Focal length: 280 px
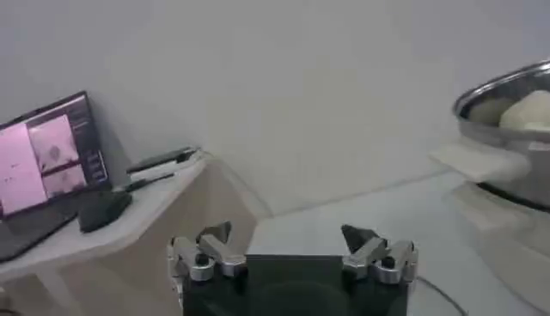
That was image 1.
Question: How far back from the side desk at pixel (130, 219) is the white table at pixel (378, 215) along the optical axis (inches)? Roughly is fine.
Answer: 5

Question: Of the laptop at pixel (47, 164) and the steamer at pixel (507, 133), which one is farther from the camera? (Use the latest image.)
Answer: laptop

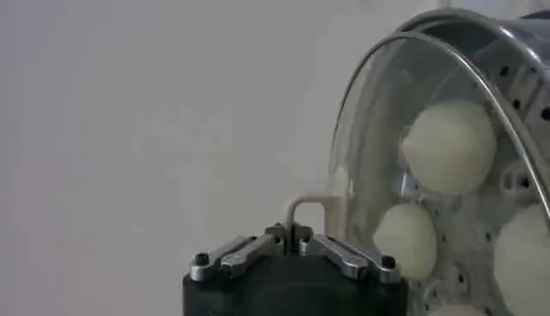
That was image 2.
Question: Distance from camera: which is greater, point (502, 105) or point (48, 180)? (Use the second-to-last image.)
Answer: point (48, 180)

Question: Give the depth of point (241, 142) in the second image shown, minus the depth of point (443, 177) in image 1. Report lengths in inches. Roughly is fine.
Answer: -5

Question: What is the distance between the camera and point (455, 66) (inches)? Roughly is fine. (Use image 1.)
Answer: 22

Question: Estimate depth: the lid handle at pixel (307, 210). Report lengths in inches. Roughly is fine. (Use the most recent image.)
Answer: 21

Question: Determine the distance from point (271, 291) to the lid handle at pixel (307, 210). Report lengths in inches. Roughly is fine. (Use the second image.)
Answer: 16

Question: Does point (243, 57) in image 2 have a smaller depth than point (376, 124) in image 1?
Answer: yes

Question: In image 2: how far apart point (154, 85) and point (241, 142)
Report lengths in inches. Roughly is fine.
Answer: 7

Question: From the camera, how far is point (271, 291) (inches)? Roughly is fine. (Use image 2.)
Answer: 4

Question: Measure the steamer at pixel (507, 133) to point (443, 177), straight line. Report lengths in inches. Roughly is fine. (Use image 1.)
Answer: 15

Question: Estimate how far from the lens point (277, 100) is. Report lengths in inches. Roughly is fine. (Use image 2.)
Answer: 19

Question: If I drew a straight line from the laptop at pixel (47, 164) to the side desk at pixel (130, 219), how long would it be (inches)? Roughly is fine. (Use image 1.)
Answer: 18

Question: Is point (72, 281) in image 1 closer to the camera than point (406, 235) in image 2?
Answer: no

